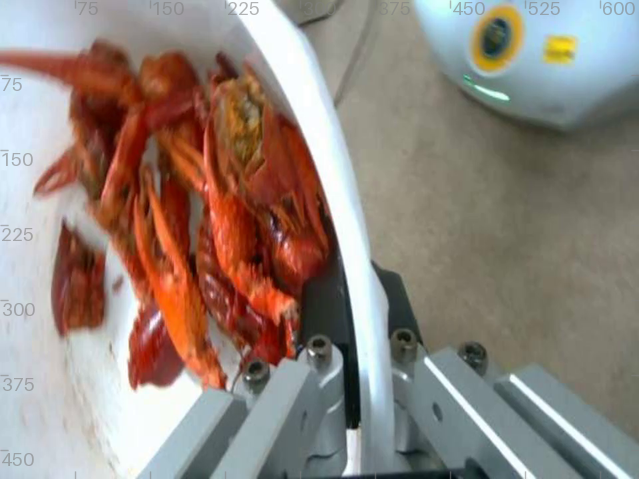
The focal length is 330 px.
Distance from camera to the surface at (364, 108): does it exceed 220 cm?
no
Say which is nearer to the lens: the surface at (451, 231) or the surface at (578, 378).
the surface at (578, 378)
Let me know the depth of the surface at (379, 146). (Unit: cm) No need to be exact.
104 cm
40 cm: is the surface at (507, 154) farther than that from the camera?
yes
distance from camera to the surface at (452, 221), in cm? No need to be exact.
90 cm
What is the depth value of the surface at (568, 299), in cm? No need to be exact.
73 cm
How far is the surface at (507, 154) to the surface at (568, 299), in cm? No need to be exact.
29 cm
